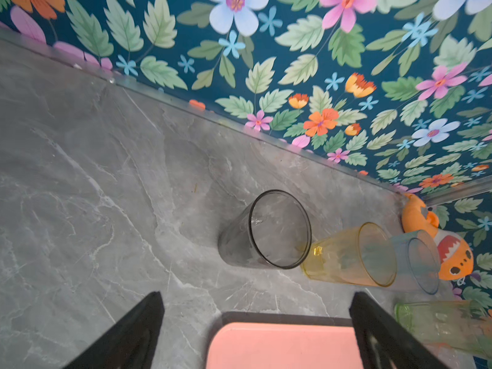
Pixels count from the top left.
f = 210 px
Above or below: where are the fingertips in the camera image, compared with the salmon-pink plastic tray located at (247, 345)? above
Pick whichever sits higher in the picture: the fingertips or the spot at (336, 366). the fingertips
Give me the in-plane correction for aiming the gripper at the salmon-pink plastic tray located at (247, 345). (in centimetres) left 2.0 cm, then down 23.5 cm
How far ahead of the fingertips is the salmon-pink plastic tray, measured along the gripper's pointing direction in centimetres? 10.5 cm
